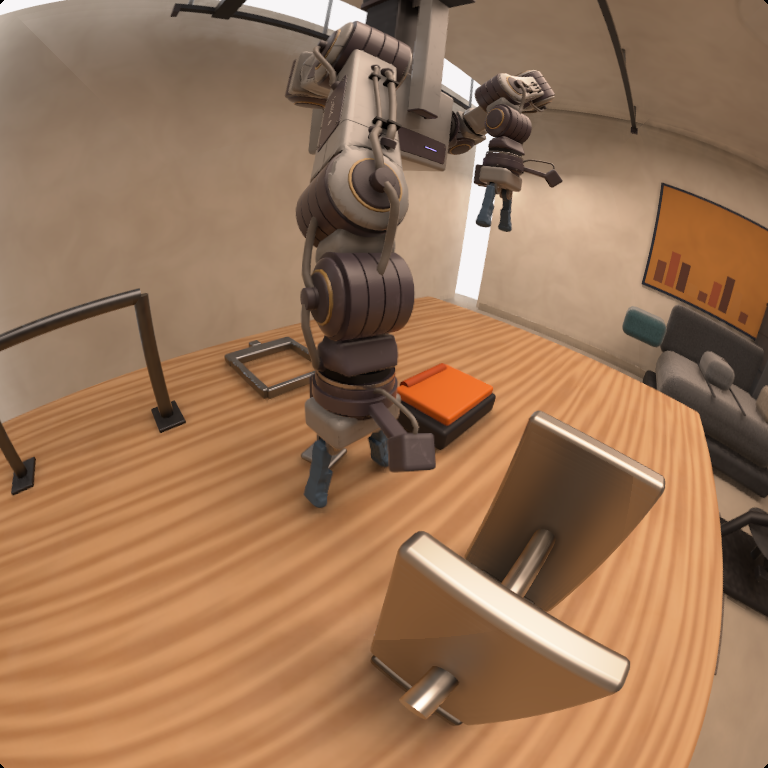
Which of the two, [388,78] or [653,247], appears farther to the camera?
[653,247]

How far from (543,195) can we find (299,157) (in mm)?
2590

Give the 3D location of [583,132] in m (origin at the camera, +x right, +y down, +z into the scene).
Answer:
(2.102, -2.650, 2.239)

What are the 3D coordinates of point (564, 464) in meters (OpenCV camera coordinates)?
(0.099, 0.044, 0.156)

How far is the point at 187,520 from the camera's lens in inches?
9.88

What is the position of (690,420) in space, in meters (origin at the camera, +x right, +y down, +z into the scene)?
(0.690, 0.082, 0.499)

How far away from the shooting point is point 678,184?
5.857ft

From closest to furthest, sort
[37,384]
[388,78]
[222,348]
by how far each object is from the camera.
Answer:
[388,78] < [222,348] < [37,384]

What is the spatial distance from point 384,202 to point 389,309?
2.79 inches

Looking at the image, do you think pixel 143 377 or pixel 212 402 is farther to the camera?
pixel 143 377

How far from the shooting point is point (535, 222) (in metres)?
3.061

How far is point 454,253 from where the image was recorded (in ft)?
12.620

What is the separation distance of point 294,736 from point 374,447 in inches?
10.65

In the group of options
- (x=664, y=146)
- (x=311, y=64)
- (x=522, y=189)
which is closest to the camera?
(x=311, y=64)

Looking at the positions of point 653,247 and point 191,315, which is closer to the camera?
point 191,315

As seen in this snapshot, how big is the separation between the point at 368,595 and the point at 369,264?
24.4cm

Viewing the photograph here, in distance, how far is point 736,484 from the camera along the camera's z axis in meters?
1.289

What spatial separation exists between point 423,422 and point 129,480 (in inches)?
13.87

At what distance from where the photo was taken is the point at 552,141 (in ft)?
8.265

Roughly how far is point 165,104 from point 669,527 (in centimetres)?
258.5

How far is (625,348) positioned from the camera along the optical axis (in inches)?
110.13

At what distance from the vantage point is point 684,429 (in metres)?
0.465

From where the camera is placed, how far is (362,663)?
169mm
